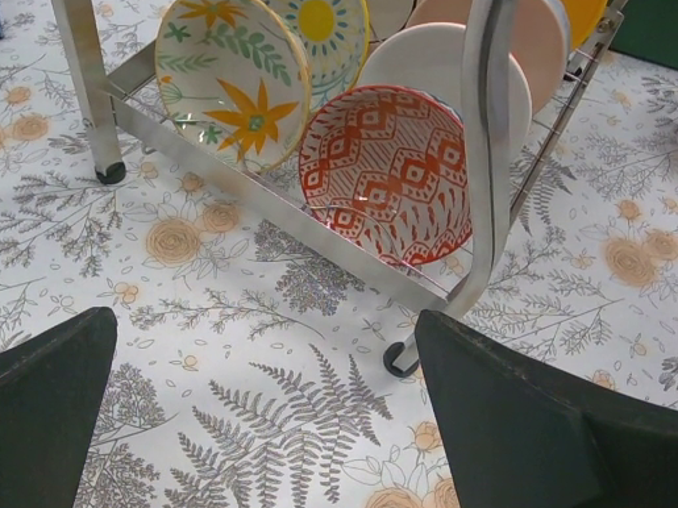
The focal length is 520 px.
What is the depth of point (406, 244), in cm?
33.9
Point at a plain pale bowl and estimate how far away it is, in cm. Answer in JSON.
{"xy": [421, 57], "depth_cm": 32.2}
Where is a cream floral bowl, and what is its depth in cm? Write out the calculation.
Pixel: (232, 73)
Endpoints: (158, 33), (307, 117)
Size in the image = sqrt((307 - 158)**2 + (117 - 33)**2) = 171 px
Actual size ~ 11.6 cm
Distance = focal length * actual size / size in the image = 520 * 11.6 / 171 = 35.3 cm
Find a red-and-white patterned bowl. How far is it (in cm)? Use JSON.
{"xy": [381, 158], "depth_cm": 34.0}
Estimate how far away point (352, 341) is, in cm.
35.8
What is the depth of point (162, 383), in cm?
33.0
